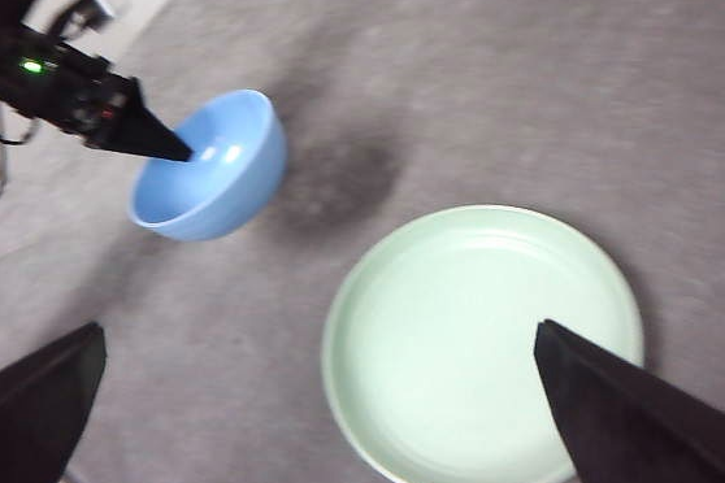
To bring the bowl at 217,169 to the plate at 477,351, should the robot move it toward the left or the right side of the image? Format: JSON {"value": "right"}
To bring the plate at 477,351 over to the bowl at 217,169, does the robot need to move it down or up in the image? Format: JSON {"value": "up"}
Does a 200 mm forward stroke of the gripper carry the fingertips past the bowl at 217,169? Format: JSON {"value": false}
